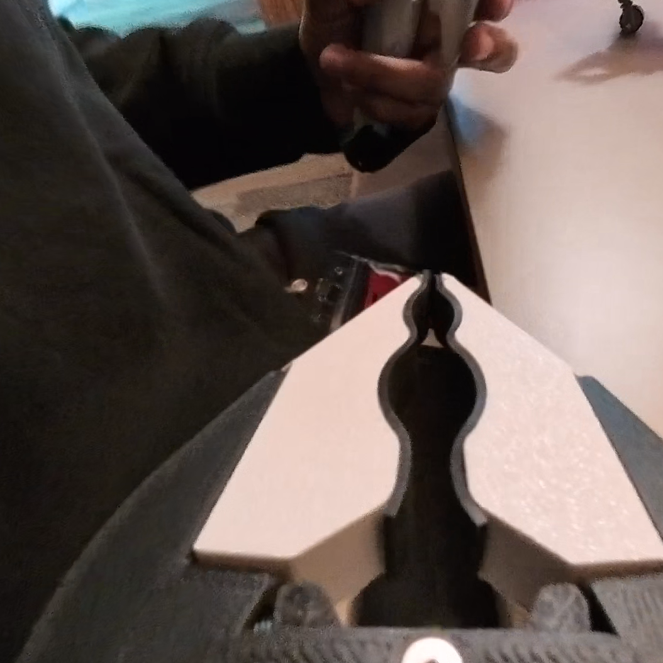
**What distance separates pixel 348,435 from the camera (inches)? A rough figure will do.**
3

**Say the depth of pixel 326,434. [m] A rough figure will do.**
0.08

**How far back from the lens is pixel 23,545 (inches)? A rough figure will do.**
6

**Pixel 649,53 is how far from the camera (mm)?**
271

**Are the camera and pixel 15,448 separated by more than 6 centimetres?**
yes

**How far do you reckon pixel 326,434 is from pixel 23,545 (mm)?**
102

